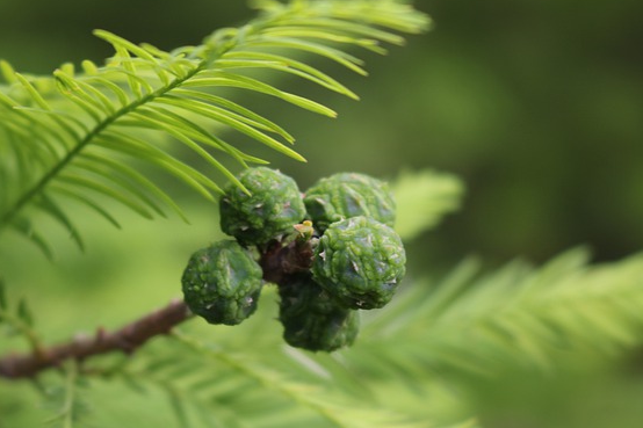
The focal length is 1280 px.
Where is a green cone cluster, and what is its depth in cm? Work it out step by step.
Position in the image: (329, 262)
Edge pixels: (185, 271), (401, 241)
Size in the image = √((401 − 185)² + (271 − 241)²) = 218 px
Real size ≈ 4.4 cm
Distance = focal length × real size / size in the image = 1280 × 4.4 / 218 = 25.8 cm
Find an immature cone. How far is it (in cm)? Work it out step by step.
Position in the image: (360, 262)
Edge pixels: (326, 231), (392, 294)
Size in the image = √((392 − 326)² + (294 − 231)²) = 91 px
Real size ≈ 1.8 cm
Distance = focal length × real size / size in the image = 1280 × 1.8 / 91 = 25.3 cm
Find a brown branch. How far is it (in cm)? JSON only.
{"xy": [51, 354], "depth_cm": 29.9}
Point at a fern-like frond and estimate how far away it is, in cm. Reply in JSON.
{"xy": [161, 107], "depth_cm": 25.0}
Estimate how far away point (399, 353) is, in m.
0.338
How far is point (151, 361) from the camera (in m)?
0.308
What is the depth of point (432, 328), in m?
0.347
